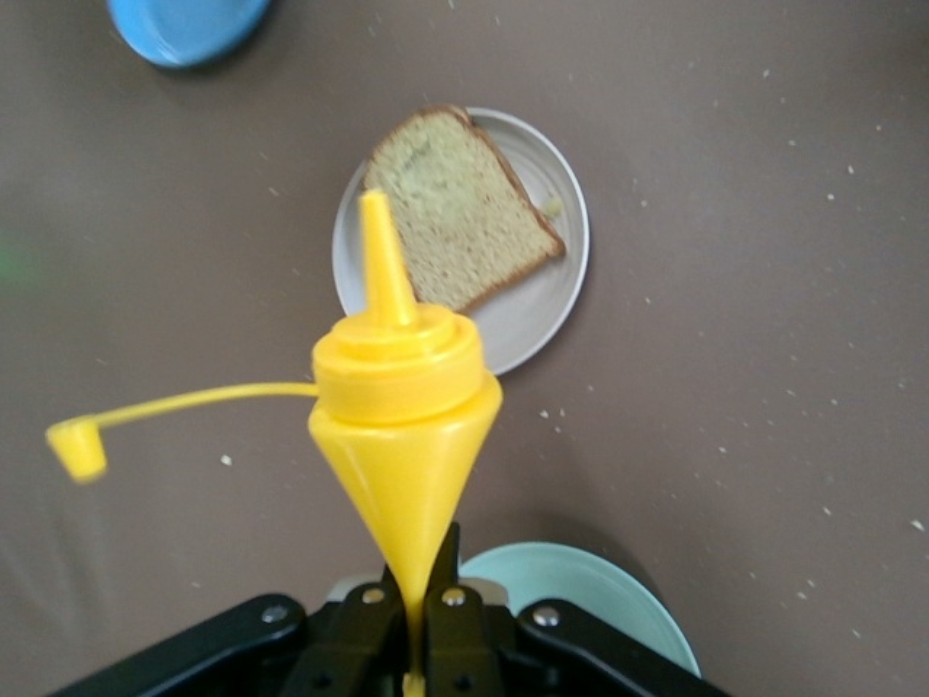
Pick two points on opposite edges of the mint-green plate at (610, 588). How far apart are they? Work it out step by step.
Physical size ≈ 13.8 cm
Edge pixels: (471, 557), (677, 624)
Size in the image = √((677 - 471)² + (624 - 557)²) = 217 px
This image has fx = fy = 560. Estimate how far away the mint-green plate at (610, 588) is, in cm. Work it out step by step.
Distance from the camera = focal length · physical size / size in the image = 560 · 13.8 / 217 = 35.6 cm
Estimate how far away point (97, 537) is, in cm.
56.2
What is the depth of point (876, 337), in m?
0.336
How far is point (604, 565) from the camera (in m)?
0.362
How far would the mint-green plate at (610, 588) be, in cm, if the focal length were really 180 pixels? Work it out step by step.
Distance from the camera = focal length · physical size / size in the image = 180 · 13.8 / 217 = 11.4 cm
